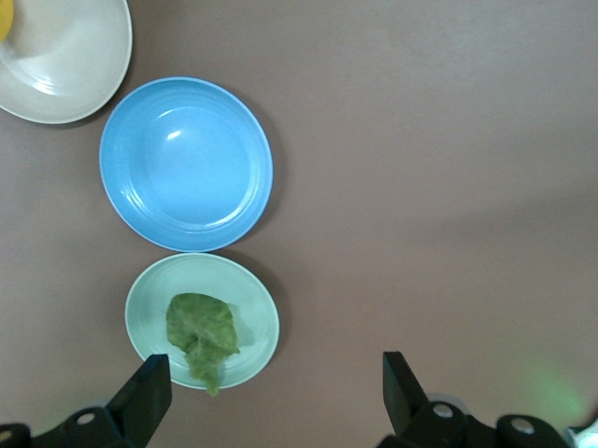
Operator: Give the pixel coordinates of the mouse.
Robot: not in this picture
Operator: Find the lettuce and give the pixel.
Robot: (201, 341)
